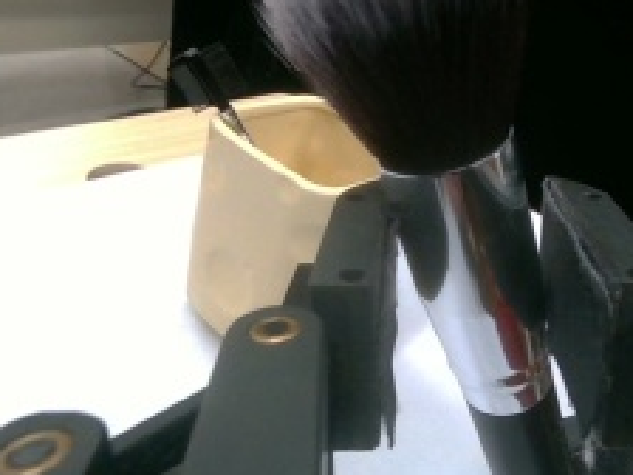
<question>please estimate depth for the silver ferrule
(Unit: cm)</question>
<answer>That's 8.6 centimetres.</answer>
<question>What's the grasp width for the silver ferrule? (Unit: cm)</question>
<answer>1.9 centimetres or so.</answer>
